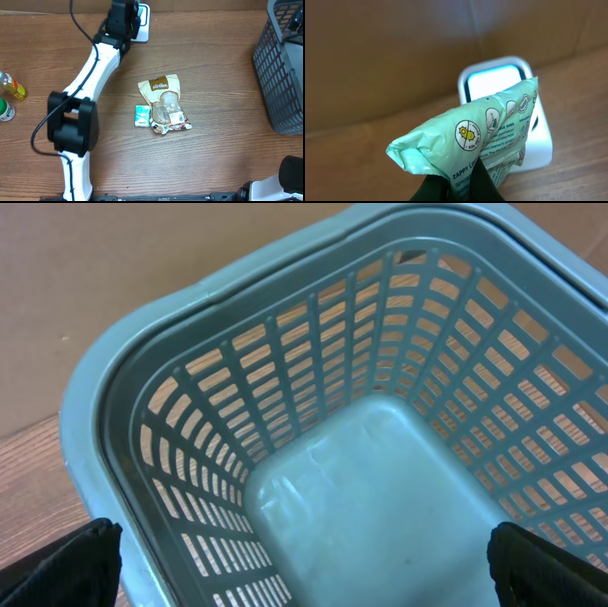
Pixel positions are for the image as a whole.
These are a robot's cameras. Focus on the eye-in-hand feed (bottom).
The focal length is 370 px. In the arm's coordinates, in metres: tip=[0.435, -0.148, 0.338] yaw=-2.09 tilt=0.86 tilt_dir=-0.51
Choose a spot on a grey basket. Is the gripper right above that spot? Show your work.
Grey basket: at (102, 397)
Spot straight below the gripper: (315, 564)
Offset right in the image ≈ -0.110 m
Offset up in the image ≈ 0.074 m
Image right, in the arm's axes = (cos(yaw), sin(yaw)) = (cos(-2.09), sin(-2.09)) = (-0.496, -0.868)
Image up, in the arm's axes = (-sin(yaw), cos(yaw)) = (0.868, -0.496)
Move = offset right * image right + offset up * image up = -0.110 * (-0.496, -0.868) + 0.074 * (0.868, -0.496) = (0.119, 0.059) m
New position = tip + move = (0.435, -0.148) + (0.119, 0.059) = (0.554, -0.089) m
Length of the move = sqrt(0.119^2 + 0.059^2) = 0.133 m
Lined up (within 0.02 m)? 0.133 >= 0.02, so no
